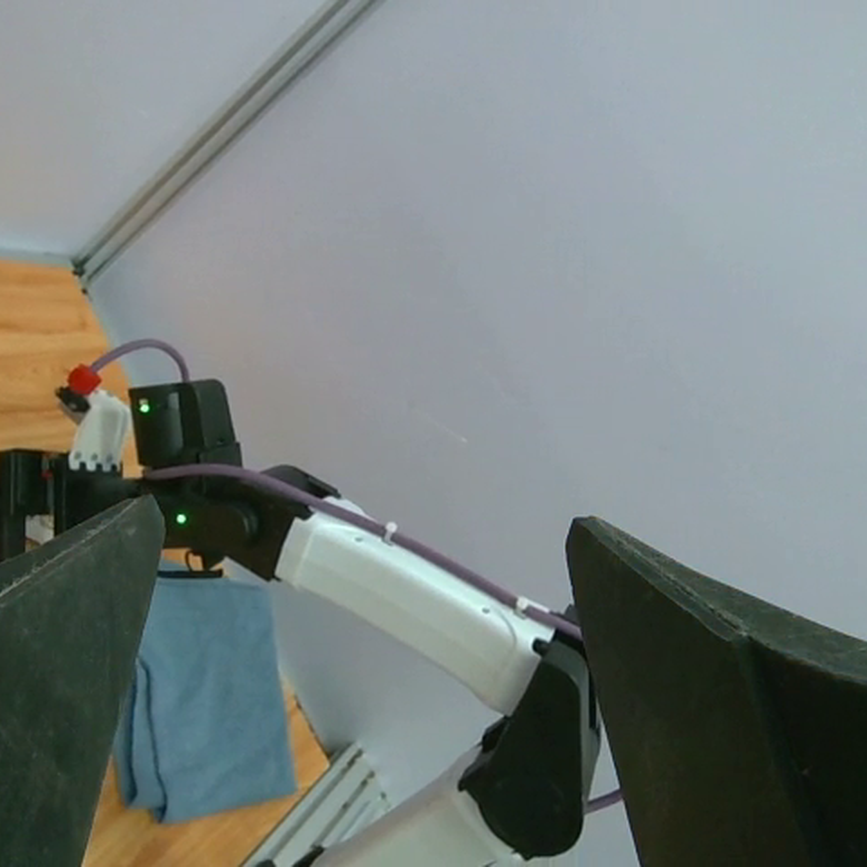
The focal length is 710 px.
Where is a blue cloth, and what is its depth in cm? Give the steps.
Position in the image: (201, 739)
Endpoints: (179, 578), (210, 814)
Span in pixels = √((210 - 179)² + (814 - 578)²) = 238 px
Real span ≈ 23.3 cm
Distance from the camera = focal length × real span / span in pixels = 710 × 23.3 / 238 = 69.5 cm
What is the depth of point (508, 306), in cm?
74.1
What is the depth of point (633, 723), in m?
0.113
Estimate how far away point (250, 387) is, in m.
0.890
